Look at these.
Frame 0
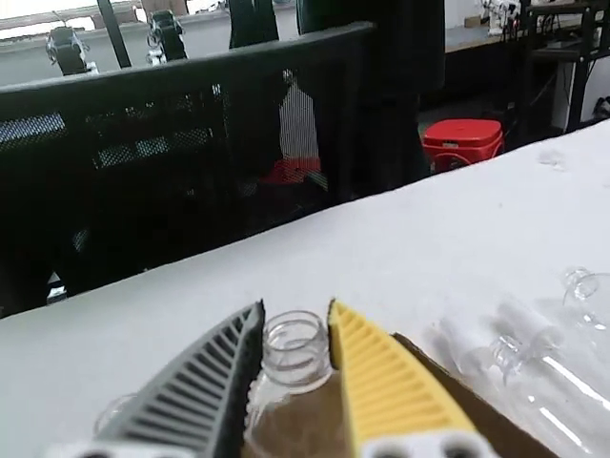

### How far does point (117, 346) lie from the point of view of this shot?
412 mm.

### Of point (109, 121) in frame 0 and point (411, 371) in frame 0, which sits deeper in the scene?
Point (109, 121) in frame 0.

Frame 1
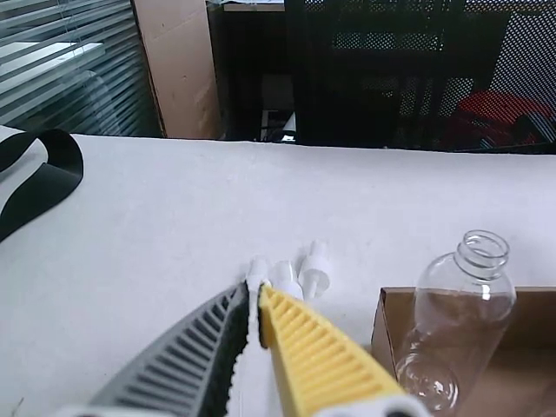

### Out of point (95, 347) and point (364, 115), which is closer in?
Point (95, 347).

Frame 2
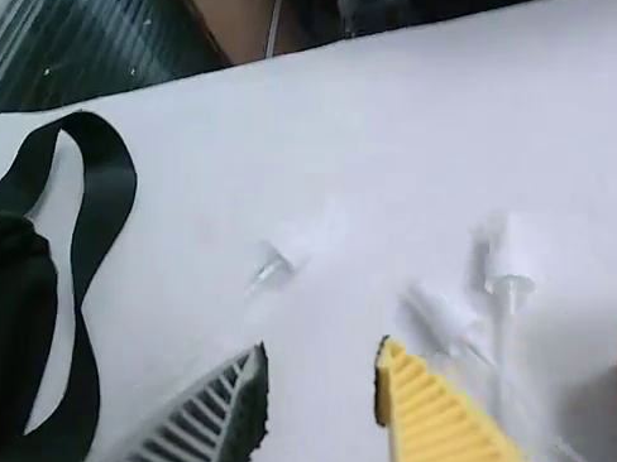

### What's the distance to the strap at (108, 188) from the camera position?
443 mm.

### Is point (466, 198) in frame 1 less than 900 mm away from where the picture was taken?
Yes.

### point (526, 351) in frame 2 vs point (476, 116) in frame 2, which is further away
Point (476, 116) in frame 2.

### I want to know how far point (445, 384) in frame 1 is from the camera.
213 mm.

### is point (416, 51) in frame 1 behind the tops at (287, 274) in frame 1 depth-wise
Yes.

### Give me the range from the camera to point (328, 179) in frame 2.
371 mm.

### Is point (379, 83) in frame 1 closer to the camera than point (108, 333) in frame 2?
No.

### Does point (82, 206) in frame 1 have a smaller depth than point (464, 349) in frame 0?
No.

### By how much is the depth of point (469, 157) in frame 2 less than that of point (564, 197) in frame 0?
117 mm.

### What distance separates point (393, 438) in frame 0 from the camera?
82 mm.

